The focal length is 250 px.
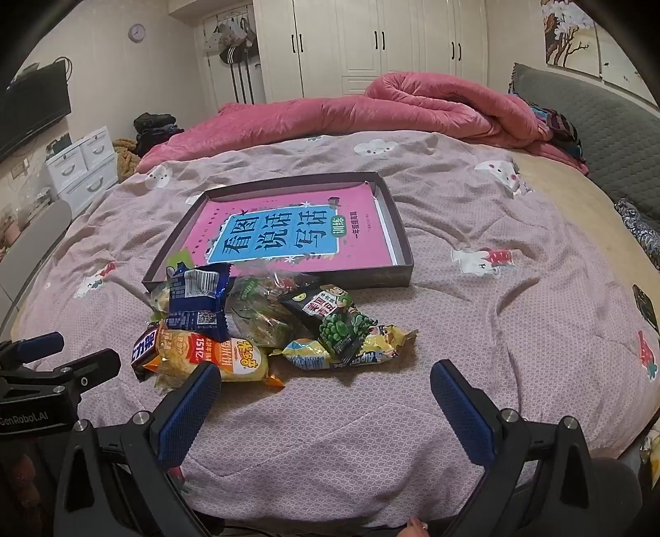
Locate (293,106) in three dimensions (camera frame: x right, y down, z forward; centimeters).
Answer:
(-11.4, -61.8, 69.1)

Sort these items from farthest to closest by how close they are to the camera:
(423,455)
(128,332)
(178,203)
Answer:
(178,203) → (128,332) → (423,455)

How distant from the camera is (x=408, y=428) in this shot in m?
0.154

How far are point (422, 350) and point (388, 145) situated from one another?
0.490 metres

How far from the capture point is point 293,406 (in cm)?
17.3

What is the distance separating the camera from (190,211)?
1.165 feet

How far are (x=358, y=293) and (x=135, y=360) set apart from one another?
235 millimetres

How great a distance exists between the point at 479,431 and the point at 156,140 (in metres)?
2.375

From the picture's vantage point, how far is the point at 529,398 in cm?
15.0

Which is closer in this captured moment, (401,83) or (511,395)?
(511,395)

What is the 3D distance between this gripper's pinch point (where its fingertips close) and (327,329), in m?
0.055

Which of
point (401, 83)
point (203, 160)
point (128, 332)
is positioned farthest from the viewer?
point (401, 83)

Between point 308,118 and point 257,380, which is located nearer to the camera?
point 257,380

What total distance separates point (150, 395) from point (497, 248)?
0.437m

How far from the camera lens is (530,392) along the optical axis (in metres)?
0.153

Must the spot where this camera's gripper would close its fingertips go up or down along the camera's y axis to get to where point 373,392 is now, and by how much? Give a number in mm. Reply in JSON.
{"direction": "down", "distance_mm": 41}

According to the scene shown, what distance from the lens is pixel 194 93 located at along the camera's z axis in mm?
2119

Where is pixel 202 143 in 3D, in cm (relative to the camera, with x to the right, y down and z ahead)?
(-39.7, -46.3, 64.1)

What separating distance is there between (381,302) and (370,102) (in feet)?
2.537

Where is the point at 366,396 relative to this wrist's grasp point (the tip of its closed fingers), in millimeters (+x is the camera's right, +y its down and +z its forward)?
(28, 44, 46)

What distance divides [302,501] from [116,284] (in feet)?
1.197

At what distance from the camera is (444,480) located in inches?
4.86

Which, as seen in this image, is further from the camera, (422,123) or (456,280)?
(422,123)

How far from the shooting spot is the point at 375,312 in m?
0.231

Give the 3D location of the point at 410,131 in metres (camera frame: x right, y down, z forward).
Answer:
(0.202, -0.380, 0.503)

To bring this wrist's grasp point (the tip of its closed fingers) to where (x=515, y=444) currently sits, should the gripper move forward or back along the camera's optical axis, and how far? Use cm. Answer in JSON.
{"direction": "back", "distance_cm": 8.2}

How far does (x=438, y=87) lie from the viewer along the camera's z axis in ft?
2.212
